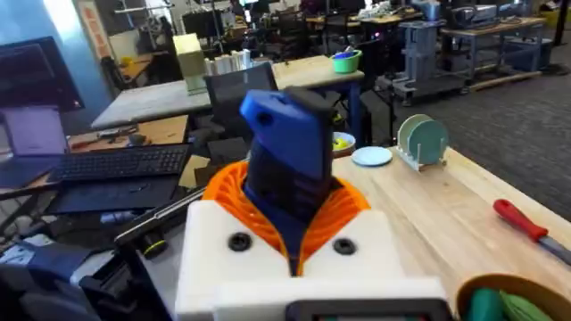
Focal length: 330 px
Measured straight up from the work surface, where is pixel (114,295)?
roughly 7.8 inches
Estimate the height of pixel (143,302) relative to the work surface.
roughly 7.3 inches
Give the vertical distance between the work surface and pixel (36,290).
roughly 5.9 inches
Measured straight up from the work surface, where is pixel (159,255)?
roughly 10.1 inches
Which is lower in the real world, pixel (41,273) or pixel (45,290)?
pixel (45,290)
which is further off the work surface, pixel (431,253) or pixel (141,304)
pixel (141,304)
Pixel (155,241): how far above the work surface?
roughly 10.7 inches
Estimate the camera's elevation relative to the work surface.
roughly 17.0 inches
